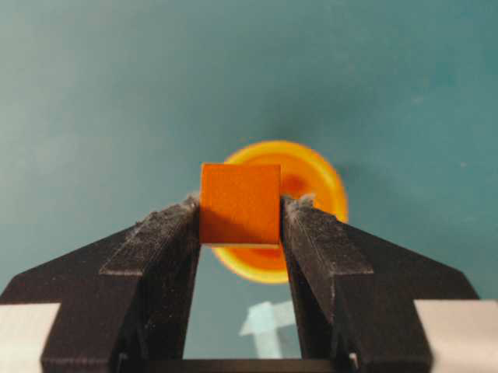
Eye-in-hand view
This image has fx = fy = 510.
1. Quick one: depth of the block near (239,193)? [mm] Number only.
157
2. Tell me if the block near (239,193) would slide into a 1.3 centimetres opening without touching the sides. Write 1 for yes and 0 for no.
0
